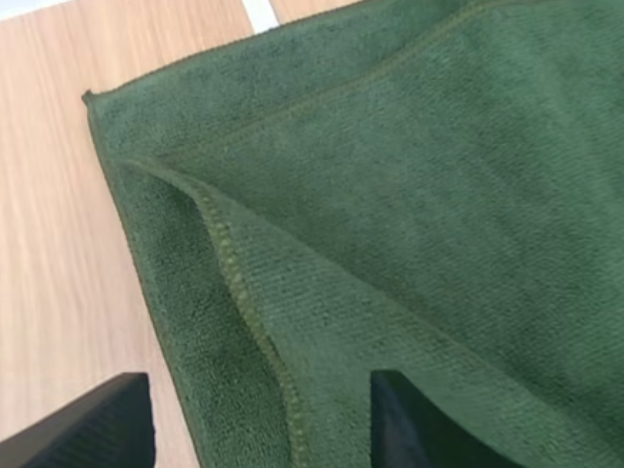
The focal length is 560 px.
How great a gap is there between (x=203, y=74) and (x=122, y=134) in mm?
44

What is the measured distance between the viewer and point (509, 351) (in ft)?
0.682

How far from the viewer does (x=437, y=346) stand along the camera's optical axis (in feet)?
0.684

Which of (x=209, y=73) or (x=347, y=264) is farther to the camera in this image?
(x=209, y=73)

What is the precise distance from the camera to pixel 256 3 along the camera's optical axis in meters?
0.265

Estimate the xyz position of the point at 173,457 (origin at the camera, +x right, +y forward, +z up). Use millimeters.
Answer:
(-51, 202, -82)

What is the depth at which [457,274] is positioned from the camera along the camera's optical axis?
0.217 m

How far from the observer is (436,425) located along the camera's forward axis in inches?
3.31

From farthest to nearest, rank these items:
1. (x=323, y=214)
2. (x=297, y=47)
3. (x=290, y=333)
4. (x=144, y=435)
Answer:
(x=297, y=47) → (x=323, y=214) → (x=290, y=333) → (x=144, y=435)

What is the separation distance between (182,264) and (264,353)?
52 millimetres

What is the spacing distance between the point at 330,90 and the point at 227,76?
0.046 meters

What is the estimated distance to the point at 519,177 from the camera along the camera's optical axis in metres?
0.229

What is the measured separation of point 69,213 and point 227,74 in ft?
0.298

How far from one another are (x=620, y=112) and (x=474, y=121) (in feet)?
0.209

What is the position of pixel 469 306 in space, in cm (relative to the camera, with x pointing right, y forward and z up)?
(6.1, 21.3, -2.8)

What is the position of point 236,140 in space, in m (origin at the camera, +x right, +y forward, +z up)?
(-0.032, 0.237, 0.039)

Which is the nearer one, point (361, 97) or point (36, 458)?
point (36, 458)

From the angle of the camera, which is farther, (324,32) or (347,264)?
(324,32)

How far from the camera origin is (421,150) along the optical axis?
23.4 centimetres

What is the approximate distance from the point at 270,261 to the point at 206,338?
4.1 cm

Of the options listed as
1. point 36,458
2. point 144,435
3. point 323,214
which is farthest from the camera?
point 323,214

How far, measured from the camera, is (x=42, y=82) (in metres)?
0.255

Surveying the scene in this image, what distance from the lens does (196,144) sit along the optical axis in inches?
9.38
